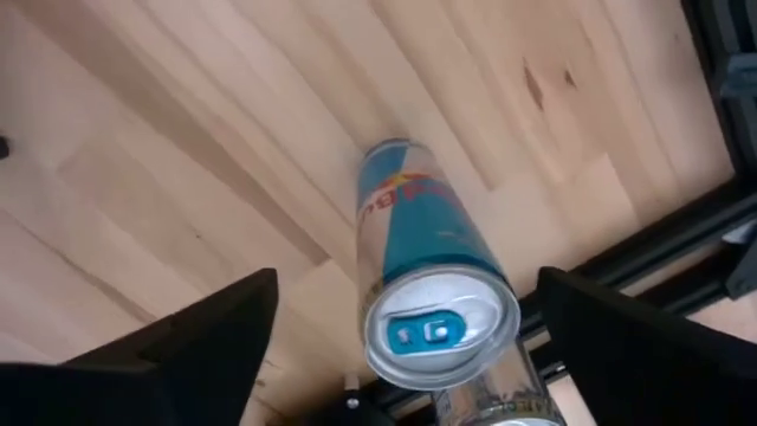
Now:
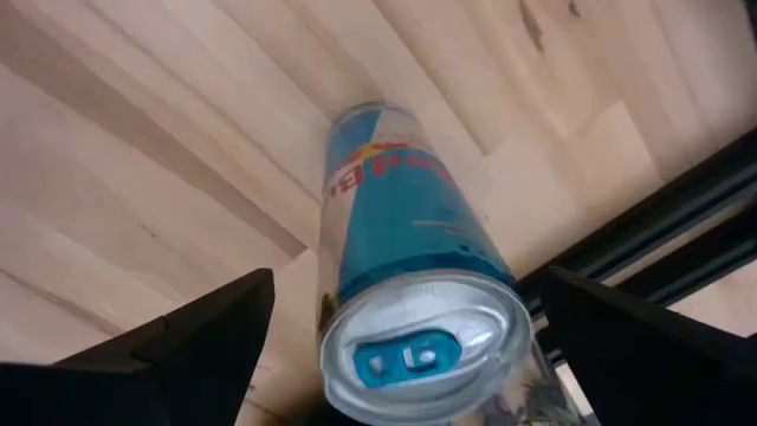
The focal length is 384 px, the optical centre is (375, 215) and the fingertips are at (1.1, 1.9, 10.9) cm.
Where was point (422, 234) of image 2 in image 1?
[443, 241]
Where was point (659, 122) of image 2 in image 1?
[638, 175]
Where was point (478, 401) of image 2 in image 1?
[473, 375]
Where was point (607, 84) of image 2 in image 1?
[595, 141]
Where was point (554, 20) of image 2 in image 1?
[553, 86]
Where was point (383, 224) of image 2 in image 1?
[415, 234]
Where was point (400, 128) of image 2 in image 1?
[424, 163]
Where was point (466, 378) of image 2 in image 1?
[467, 355]
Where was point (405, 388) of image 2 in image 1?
[423, 358]
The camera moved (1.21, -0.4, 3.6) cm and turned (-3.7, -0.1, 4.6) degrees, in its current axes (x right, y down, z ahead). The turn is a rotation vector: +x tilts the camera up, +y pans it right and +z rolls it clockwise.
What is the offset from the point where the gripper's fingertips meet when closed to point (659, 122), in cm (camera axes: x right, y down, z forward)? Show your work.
Match in image 1: (638, 175)
Lens distortion: small
Without the rotation = (638, 175) rotated by (3.7, 0.1, -4.6) degrees = (637, 128)
Parallax in x = 637 - 659 = -22 px
Pixels from centre = 637 - 375 = 262 px
Depth = (focal length × move right - pixels from centre × move ahead) / parallax = (384 × 1.21 - 262 × 3.6) / (-22) = (464.64 - 943.2) / (-22) = -478.56 / (-22) = 21.8 cm
Right of the camera ≈ 16.4 cm
Down from the camera ≈ -5.3 cm
Offset = (right, down, depth) - fingertips = (16.4, -5.3, 21.8) - (1.1, 1.9, 10.9) = (15.3, -7.2, 10.9) cm
Would closing now pinch that exact spot? no
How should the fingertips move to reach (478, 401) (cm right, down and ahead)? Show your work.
Match in image 1: (473, 375)
Lens distortion: small
Without the rotation = (473, 375) rotated by (3.7, 0.1, -4.6) degrees = (483, 339)
Parallax in y = 339 - 401 = -62 px
Pixels from centre = 339 - 215 = 124 px
Depth = (focal length × move down - pixels from centre × move ahead) / parallax = (384 × (-0.4) - 124 × 3.6) / (-62) = (-153.6 - 446.4) / (-62) = -600 / (-62) = 9.7 cm
Right of the camera = (x - centre x) × depth / focal length = (478 - 375) × 9.7 / 384 = 2.6 cm
Down from the camera = (y - centre y) × depth / focal length = (401 - 215) × 9.7 / 384 = 4.7 cm
Offset = (right, down, depth) - fingertips = (2.6, 4.7, 9.7) - (1.1, 1.9, 10.9) = (1.5, 2.8, -1.2) cm
Would closing now pinch that exact spot? no
